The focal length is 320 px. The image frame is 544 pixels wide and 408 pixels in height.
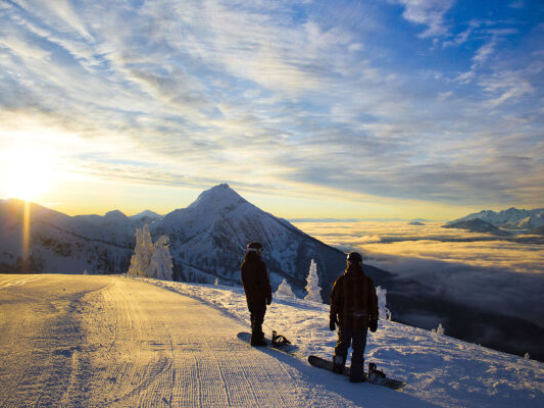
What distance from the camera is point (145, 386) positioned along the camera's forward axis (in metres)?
5.05

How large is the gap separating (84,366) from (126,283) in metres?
16.6

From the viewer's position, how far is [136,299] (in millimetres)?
13707

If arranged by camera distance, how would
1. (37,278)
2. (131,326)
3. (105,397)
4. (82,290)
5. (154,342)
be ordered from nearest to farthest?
(105,397) → (154,342) → (131,326) → (82,290) → (37,278)

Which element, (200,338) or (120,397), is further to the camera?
(200,338)

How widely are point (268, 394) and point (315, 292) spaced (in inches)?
1888

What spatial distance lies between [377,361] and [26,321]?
909cm

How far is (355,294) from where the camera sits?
614cm

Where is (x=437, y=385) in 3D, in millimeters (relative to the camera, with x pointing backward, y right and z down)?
(-5954, 3169, 3493)

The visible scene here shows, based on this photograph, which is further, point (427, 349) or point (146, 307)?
point (146, 307)

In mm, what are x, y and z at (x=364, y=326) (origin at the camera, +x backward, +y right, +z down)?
(-6122, 1822, 2433)

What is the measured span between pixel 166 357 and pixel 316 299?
46.8 meters

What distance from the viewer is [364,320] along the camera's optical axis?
6095 millimetres

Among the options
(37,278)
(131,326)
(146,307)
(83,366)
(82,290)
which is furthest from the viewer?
(37,278)

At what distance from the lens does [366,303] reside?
615cm

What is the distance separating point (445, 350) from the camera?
330 inches

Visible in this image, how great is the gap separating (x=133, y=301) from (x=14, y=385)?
28.2 ft

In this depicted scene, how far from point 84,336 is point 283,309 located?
8.44 meters

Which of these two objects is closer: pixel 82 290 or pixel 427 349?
pixel 427 349

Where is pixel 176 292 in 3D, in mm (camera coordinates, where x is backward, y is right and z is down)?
(-17756, -5344, 5019)

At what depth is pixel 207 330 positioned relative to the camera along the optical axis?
8838 mm

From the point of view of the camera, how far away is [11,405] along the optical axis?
13.7 ft

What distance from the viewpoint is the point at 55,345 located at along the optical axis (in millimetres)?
6721
